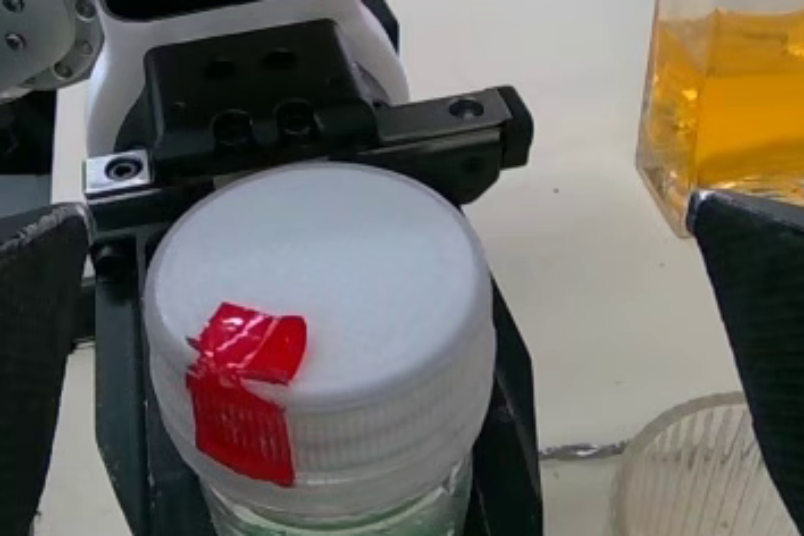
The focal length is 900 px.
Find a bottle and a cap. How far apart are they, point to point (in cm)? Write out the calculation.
Bottle: at (802, 5), depth ≈ 31.8 cm
Cap: at (344, 248), depth ≈ 9.5 cm
Offset in the image plane ≈ 18.5 cm
Depth offset = 31.8 - 9.5 = 22.3 cm
Total distance = √(offset in the image plane² + depth offset²) = √(18.5² + 22.3²) = 29.0 cm
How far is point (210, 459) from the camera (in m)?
0.091
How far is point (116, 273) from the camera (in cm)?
14.2
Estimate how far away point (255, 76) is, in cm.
14.3
